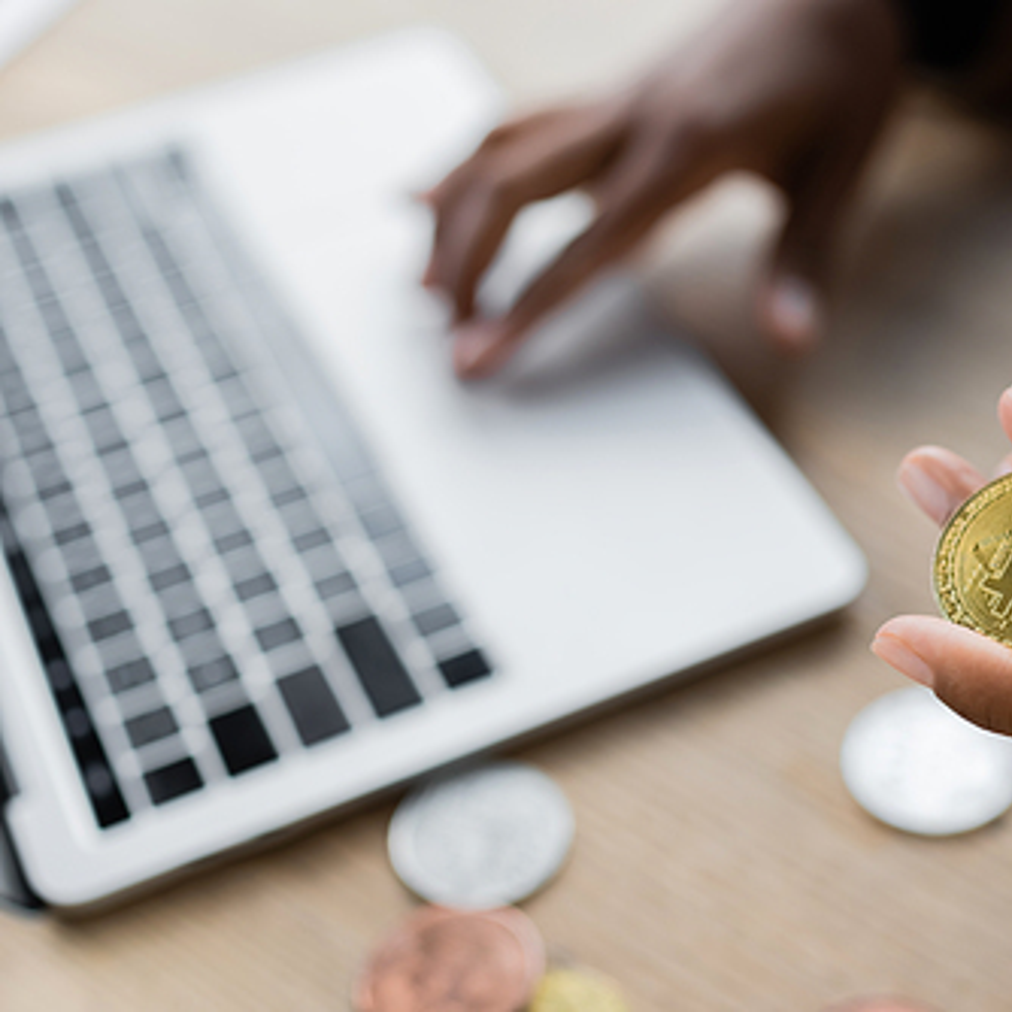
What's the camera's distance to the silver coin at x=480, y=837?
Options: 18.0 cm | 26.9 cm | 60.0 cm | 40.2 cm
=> 40.2 cm
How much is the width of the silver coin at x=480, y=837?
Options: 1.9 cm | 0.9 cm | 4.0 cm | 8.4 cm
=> 4.0 cm
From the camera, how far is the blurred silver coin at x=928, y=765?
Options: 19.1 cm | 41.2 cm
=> 41.2 cm
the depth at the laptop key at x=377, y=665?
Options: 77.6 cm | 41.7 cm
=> 41.7 cm
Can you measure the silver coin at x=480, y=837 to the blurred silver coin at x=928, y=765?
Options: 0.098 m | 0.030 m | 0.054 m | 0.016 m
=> 0.098 m
